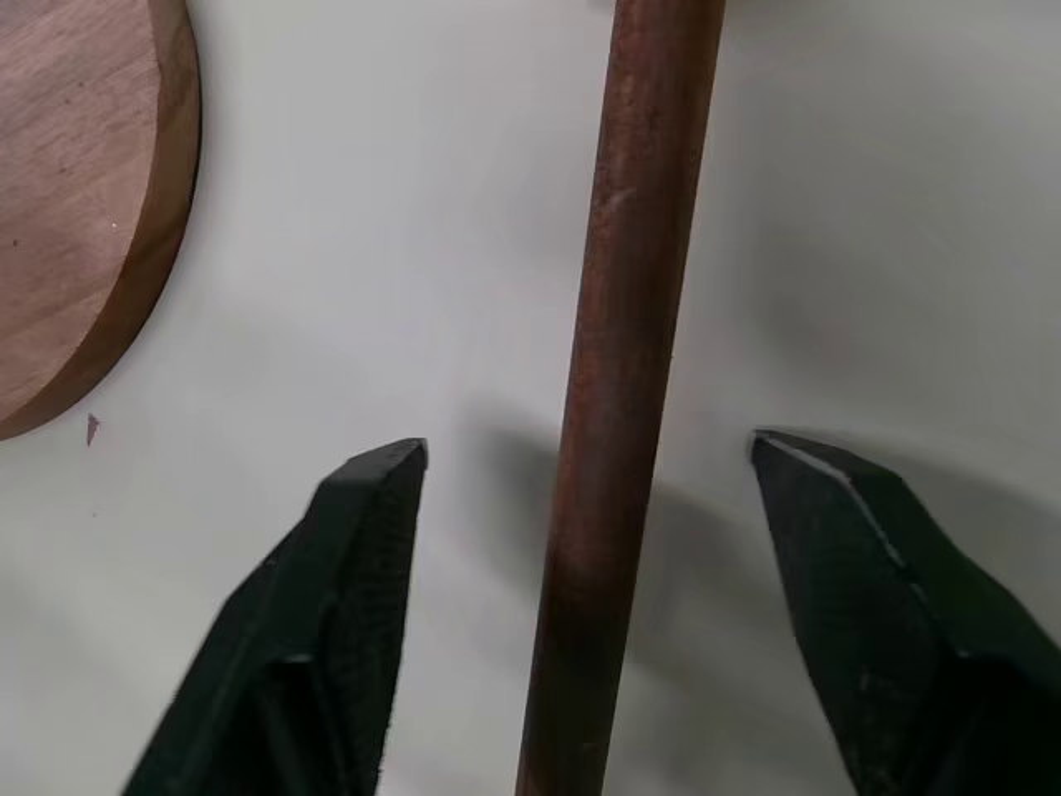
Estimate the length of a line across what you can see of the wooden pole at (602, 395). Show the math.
True size ≈ 1.2 cm
Opposite edges: (569, 391), (661, 403)
Size in the image = √((661 - 569)² + (403 - 391)²) = 93 px
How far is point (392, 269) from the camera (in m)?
0.128
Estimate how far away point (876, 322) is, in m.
0.099
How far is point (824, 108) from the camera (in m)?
0.094
